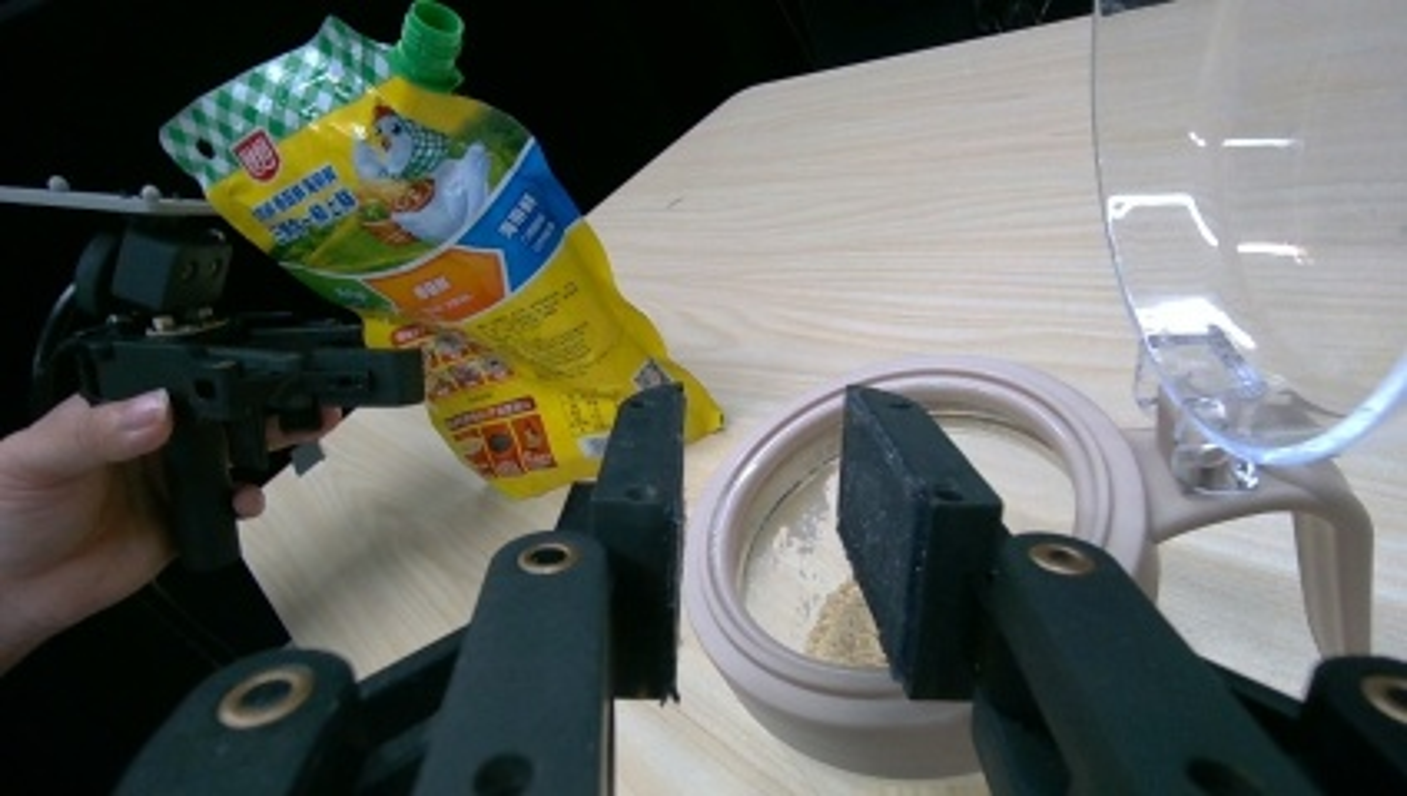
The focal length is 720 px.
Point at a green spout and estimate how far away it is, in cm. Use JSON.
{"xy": [443, 41], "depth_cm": 21.8}
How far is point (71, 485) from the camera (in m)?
0.27
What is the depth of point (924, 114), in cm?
48.0
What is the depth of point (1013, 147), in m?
0.40
